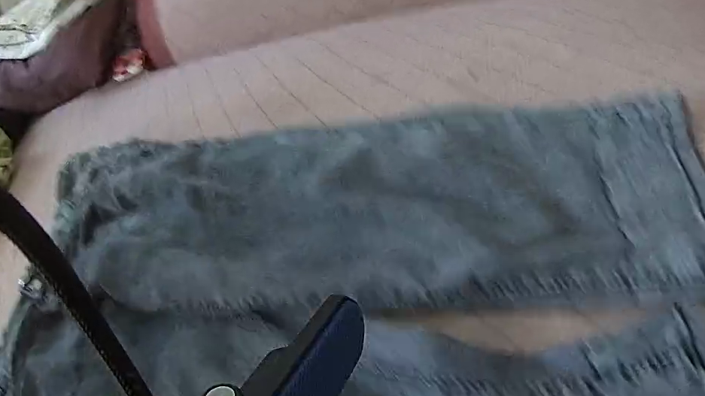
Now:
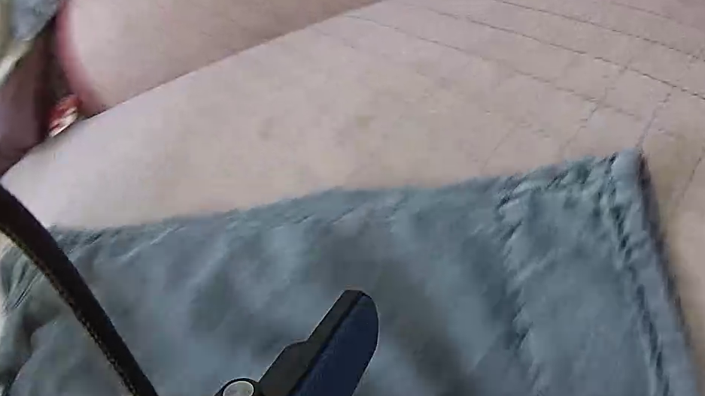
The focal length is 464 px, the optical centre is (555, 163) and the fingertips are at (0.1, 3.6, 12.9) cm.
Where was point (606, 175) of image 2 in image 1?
[664, 108]
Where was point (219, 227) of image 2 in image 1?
[354, 130]
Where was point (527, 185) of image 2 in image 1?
[611, 110]
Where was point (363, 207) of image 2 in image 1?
[489, 118]
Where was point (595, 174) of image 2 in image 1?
[657, 106]
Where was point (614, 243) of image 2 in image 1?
[668, 145]
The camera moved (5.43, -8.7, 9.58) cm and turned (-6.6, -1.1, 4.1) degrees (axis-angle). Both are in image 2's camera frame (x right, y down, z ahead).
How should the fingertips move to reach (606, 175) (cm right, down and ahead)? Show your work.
In image 1: (664, 108)
Lens distortion: small
Corrected for the turn = (664, 108) rotated by (6.6, 1.1, -4.1) degrees = (670, 44)
Disparity in y = 44 − 175 = -131 px
Pixels from centre = 44 − 163 = -119 px
Depth = (focal length × move down − pixels from centre × move ahead) ÷ disparity = (464 × (-8.7) − (-119) × 9.58) ÷ (-131) = (-4036.8 − (-1140.02)) ÷ (-131) = -2896.78 ÷ (-131) = 22.1 cm
Right of the camera = (x − centre x) × depth ÷ focal length = (606 − 555) × 22.1 ÷ 464 = 2.4 cm
Down from the camera = (y − centre y) × depth ÷ focal length = (175 − 163) × 22.1 ÷ 464 = 0.6 cm
Offset = (right, down, depth) − fingertips = (2.4, 0.6, 22.1) − (0.1, 3.6, 12.9) = (2.3, -3.0, 9.2) cm
If I closed now, would that point be between the fingertips? no
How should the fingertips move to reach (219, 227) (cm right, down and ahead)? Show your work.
In image 1: (354, 130)
Lens distortion: too large to triangulate
Estimated depth ≈ 23.1 cm
Right of the camera ≈ -21.0 cm
Down from the camera ≈ 4.0 cm
Offset = (right, down, depth) − fingertips = (-21.0, 4.0, 23.1) − (0.1, 3.6, 12.9) = (-21.1, 0.4, 10.2) cm
If I closed now, would that point be between the fingertips? no
